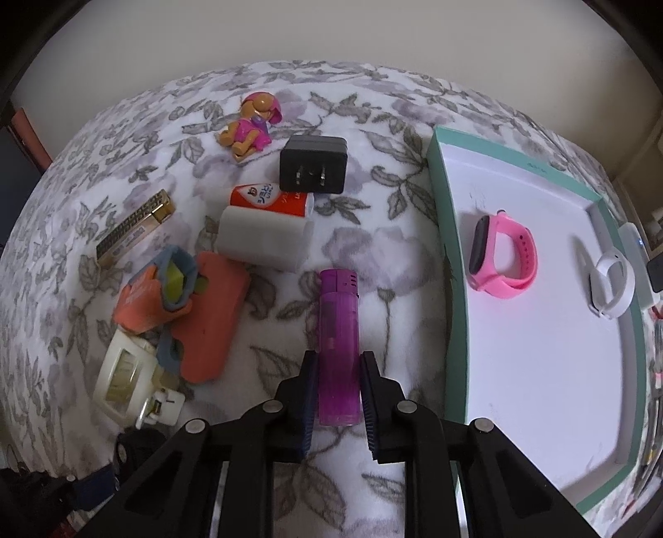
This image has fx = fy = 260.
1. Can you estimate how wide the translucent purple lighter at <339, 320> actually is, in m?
0.018 metres
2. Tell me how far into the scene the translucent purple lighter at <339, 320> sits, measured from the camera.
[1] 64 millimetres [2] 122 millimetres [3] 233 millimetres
[2] 122 millimetres
